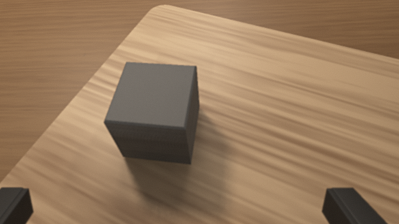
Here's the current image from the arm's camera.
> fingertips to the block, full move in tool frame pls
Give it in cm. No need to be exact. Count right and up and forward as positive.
-1, 2, 3
